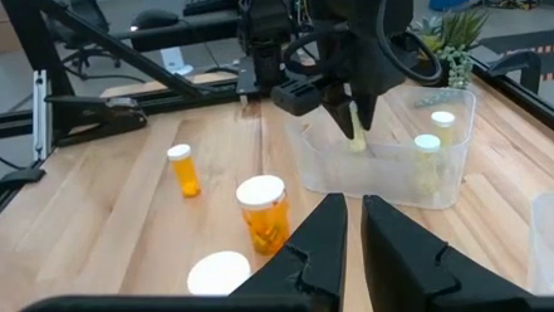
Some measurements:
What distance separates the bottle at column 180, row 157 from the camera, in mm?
466
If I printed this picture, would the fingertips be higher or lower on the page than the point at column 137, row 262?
higher
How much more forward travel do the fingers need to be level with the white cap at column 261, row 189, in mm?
236
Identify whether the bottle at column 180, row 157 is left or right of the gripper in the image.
left
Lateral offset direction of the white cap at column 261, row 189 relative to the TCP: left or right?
left
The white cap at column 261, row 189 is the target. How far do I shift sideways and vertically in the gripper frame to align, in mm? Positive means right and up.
[-63, -117]
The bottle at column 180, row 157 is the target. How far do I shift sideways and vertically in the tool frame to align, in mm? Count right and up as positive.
[-170, -128]
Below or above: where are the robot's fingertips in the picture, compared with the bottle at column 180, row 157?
below
